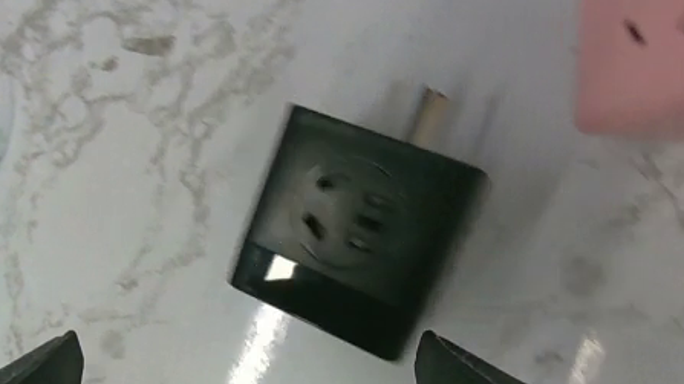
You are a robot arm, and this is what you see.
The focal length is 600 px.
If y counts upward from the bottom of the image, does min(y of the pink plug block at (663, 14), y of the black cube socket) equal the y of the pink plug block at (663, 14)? no
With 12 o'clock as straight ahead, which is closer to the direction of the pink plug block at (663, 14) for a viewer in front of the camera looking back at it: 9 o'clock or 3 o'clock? 9 o'clock
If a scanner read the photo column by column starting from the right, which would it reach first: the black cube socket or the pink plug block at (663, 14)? the pink plug block
